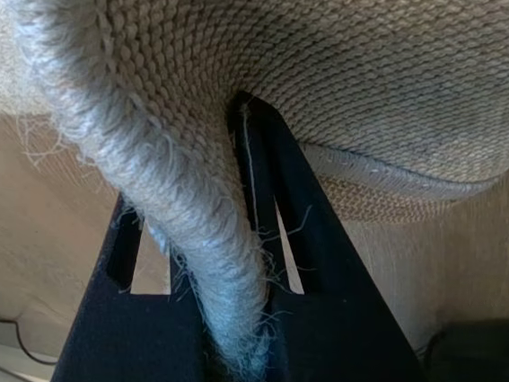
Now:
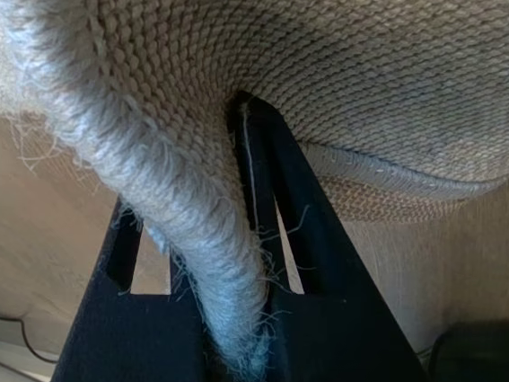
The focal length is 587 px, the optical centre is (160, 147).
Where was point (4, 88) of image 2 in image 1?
[0, 89]
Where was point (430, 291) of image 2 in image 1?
[424, 291]
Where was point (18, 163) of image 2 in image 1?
[14, 164]
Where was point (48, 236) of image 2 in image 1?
[44, 237]
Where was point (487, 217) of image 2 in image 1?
[480, 217]
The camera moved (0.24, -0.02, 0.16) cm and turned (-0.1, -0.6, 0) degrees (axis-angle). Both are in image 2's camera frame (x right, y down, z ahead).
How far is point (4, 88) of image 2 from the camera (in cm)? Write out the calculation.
Match in image 1: (0, 89)
Lens distortion: small
Corrected for the turn = (0, 89) rotated by (0.1, 0.6, 0) degrees = (7, 88)
Parallax in x = 7 - 4 = 3 px, too small to triangulate
Depth: about 40.9 cm
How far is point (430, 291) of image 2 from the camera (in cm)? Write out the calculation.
Match in image 1: (424, 291)
Lens distortion: small
Corrected for the turn = (424, 291) rotated by (0.1, 0.6, 0) degrees = (431, 291)
Parallax in x = 431 - 430 = 1 px, too small to triangulate
Depth: about 51.6 cm
